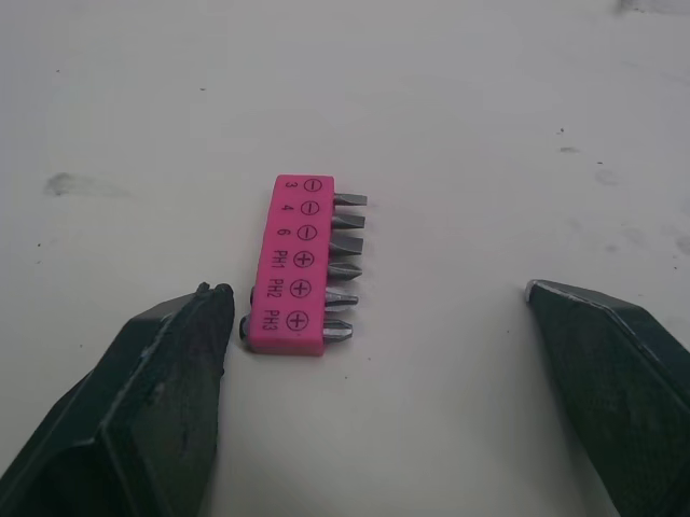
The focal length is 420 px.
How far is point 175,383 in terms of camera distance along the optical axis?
6.5 centimetres

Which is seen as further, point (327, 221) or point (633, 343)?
point (327, 221)

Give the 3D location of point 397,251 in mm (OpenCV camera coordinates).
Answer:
(13, -3, 107)

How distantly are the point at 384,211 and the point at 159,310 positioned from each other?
61mm

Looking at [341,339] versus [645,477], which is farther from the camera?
[341,339]

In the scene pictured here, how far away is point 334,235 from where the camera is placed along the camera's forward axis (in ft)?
0.340

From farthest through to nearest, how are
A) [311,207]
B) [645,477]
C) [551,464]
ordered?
[311,207]
[551,464]
[645,477]

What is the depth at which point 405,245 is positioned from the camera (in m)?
0.108

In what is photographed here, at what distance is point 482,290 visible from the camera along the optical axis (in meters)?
0.104

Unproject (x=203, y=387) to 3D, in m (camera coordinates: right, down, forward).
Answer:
(-0.025, 0.022, 0.074)

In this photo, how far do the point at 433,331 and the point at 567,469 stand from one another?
37mm

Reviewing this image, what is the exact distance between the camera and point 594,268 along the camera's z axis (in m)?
0.108

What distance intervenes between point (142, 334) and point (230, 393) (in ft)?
0.098

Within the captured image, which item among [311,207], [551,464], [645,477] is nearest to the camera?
[645,477]

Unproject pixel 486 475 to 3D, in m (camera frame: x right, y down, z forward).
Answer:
(0.027, 0.041, 0.082)

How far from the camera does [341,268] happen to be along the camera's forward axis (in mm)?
99

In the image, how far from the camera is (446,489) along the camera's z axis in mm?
80

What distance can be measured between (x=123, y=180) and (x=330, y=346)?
0.247ft

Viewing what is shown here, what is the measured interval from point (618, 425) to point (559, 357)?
0.018m

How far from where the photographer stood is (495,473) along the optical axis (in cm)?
8.2

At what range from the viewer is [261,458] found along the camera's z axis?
82 mm

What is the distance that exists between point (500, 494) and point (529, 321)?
0.126 feet
